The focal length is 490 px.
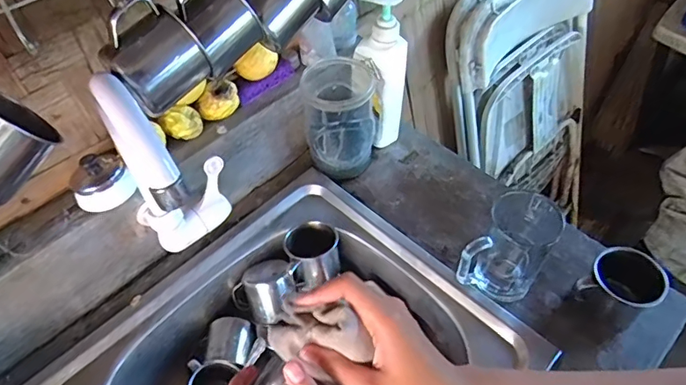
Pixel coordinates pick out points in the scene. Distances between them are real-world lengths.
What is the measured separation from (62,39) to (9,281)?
266 mm

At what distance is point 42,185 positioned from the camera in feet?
1.887

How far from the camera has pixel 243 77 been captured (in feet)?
2.166

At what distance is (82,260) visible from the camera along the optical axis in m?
0.582

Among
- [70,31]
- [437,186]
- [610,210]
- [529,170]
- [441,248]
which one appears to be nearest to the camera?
[70,31]

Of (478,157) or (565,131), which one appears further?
(565,131)

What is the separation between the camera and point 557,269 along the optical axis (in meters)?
0.617

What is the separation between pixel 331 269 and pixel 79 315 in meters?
0.317

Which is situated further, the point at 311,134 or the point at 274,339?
the point at 311,134

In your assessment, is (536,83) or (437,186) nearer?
(437,186)

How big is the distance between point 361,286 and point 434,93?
2.378 ft

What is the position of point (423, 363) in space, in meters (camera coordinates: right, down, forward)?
(0.057, 0.121, 0.355)

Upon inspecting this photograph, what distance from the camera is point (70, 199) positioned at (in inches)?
22.84

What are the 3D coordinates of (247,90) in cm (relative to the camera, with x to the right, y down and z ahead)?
(-13.0, -14.0, 66.8)

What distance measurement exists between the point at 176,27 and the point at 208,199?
253 millimetres

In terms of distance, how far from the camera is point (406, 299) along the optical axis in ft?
2.173

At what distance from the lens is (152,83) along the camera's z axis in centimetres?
37.1

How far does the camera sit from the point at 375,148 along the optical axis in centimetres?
76.8

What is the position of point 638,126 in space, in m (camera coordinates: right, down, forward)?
(0.946, -0.214, 1.589)

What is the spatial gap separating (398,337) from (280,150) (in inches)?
17.12

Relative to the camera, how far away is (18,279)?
532 millimetres

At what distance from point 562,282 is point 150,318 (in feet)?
1.641

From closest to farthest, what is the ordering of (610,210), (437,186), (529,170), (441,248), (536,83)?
1. (441,248)
2. (437,186)
3. (536,83)
4. (529,170)
5. (610,210)
